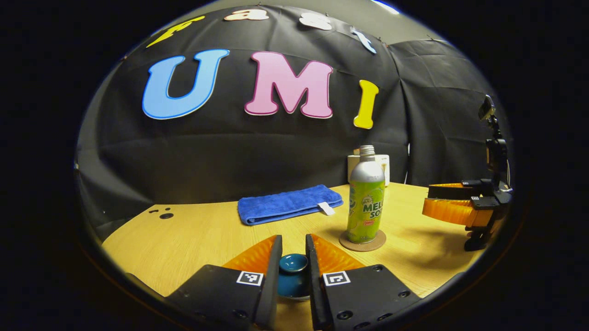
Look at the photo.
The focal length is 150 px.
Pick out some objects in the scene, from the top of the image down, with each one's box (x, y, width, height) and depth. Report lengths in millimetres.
1. pink letter: [245, 51, 88, 68], 429 mm
2. yellow letter: [353, 80, 26, 49], 663 mm
3. green bottle: [347, 145, 38, 98], 199 mm
4. white box: [347, 154, 43, 32], 564 mm
5. blue towel: [237, 185, 106, 40], 397 mm
6. brown round coaster: [339, 230, 48, 21], 216 mm

